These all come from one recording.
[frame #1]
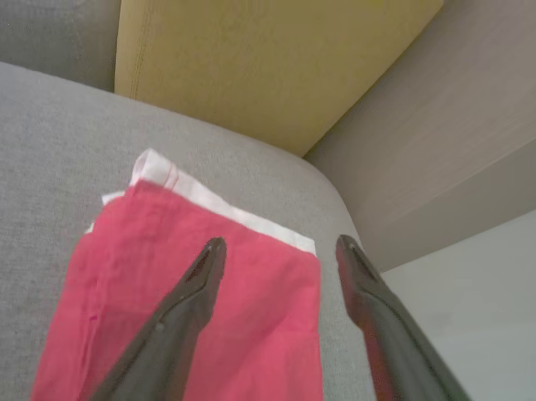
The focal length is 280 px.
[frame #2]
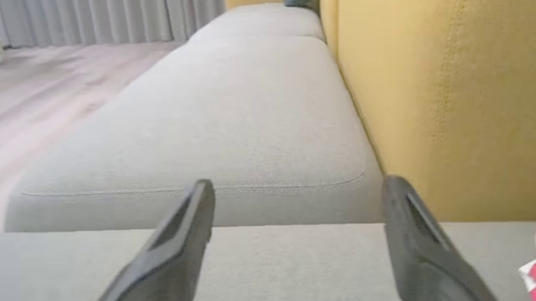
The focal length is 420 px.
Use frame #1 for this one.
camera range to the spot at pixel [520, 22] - 27.9 cm.
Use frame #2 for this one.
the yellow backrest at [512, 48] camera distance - 41.7 cm.
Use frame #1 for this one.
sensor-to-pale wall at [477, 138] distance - 29.9 cm.
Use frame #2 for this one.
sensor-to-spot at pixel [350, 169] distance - 60.6 cm.
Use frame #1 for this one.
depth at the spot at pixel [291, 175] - 33.5 cm.
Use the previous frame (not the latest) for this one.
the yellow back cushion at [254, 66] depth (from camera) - 32.1 cm.
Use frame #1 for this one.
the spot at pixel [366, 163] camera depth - 42.5 cm.
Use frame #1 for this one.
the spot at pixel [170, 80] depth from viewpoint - 33.4 cm.
